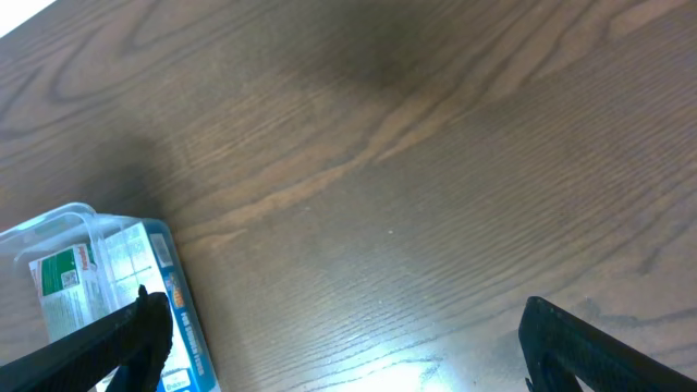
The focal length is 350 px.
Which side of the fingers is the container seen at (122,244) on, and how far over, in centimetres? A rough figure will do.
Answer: 21 centimetres left.
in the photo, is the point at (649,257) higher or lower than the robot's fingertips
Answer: Higher.
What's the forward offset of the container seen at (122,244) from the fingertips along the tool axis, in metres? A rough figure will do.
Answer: Roughly 0.20 metres.
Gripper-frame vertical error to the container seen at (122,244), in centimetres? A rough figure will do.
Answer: 10 centimetres down.
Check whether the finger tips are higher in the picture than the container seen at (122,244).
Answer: No.
